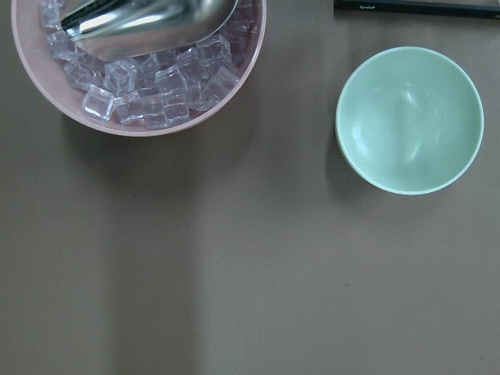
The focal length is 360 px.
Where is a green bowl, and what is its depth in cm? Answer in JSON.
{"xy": [410, 119], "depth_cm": 37.2}
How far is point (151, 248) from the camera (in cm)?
37.1
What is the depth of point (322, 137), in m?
0.379
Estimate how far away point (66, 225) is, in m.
0.369
